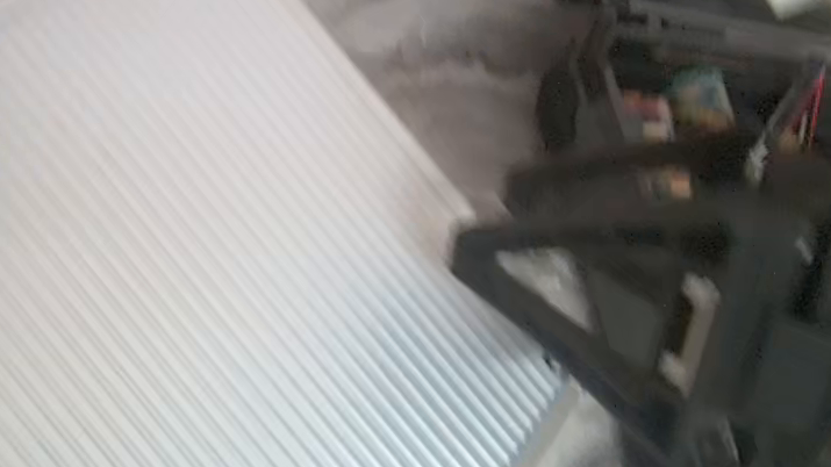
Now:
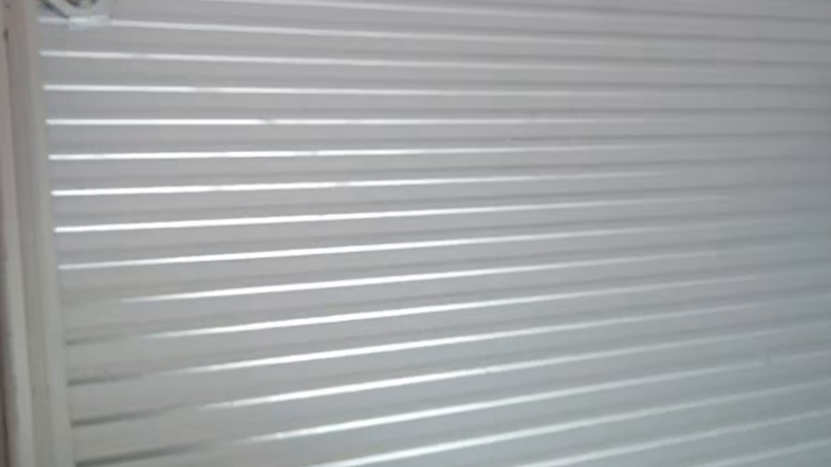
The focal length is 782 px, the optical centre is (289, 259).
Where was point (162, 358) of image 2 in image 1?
out of view
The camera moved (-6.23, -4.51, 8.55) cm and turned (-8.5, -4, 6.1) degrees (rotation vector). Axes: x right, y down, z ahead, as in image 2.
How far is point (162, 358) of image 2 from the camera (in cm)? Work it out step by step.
Same point in image 1: out of view, so can't triangulate
Depth by eye ≈ 10.6 cm
